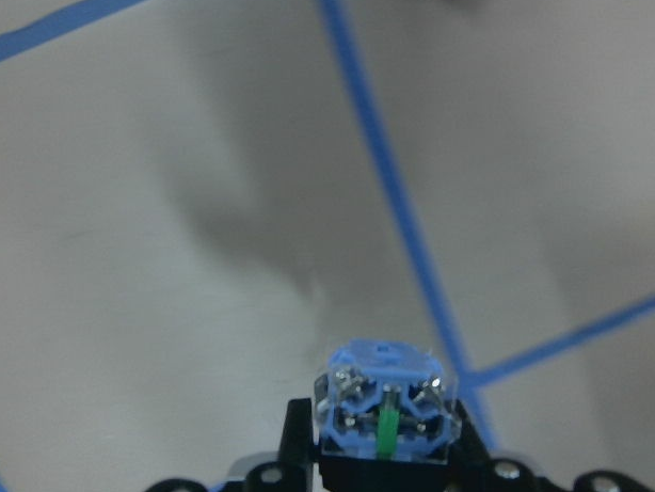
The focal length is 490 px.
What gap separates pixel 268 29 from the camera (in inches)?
8.50

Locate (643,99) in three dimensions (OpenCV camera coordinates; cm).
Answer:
(15.1, -7.0, 23.4)

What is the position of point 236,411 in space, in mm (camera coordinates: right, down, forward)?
(-45, 82, 246)

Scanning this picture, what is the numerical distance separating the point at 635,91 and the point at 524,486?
20.7 centimetres

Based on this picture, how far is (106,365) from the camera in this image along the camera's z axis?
0.778 feet

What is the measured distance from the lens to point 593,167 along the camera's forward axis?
0.238 meters

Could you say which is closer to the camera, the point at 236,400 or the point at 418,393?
the point at 418,393

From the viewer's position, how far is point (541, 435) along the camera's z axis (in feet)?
0.857

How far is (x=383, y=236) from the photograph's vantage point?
23.6cm

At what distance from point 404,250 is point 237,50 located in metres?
0.118

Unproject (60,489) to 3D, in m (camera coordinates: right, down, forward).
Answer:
(-0.133, 0.121, 0.246)

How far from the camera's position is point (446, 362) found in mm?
250

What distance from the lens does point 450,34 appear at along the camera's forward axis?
222 mm

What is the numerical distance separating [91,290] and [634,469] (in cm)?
30.0

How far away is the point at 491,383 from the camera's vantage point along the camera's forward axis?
9.99 inches

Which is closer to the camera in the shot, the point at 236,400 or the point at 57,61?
the point at 57,61

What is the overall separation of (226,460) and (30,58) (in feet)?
0.677

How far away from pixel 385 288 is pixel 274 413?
8.4 centimetres

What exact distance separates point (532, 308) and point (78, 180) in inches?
8.84

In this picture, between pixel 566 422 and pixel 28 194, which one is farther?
pixel 566 422

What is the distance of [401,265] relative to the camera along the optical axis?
239mm

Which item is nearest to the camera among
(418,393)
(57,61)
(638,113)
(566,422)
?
(418,393)

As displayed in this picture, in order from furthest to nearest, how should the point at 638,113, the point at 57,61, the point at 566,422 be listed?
the point at 566,422 → the point at 638,113 → the point at 57,61
